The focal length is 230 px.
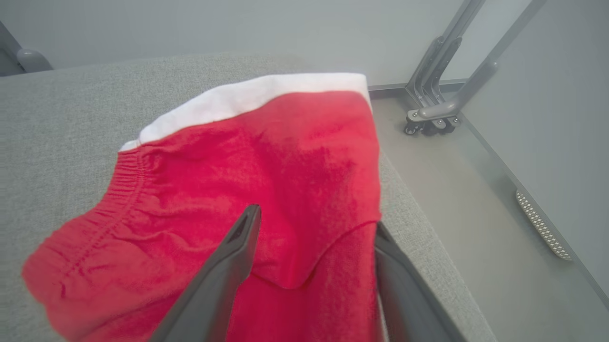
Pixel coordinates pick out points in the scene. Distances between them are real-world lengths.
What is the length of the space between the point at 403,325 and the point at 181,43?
0.57 m

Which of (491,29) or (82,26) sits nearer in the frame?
(82,26)

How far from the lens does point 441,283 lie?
6.73 inches

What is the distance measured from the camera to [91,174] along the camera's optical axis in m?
0.15

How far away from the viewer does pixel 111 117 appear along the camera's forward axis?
17.7cm

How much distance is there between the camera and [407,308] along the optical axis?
63 mm

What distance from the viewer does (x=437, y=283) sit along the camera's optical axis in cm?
17.0

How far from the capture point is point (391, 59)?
23.56 inches

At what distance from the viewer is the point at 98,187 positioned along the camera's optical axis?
147 millimetres

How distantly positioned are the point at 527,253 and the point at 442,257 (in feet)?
2.06

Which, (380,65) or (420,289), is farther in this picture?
(380,65)

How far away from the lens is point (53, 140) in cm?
15.8

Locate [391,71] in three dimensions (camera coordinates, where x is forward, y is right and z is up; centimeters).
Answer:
(63.4, 23.5, 32.2)

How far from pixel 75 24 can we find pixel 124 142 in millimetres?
408

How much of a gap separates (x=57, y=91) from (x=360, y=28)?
53.6 centimetres

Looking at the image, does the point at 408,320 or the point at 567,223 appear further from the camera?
the point at 567,223

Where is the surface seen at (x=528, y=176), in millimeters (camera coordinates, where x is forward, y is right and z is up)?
(553, 542, 33)
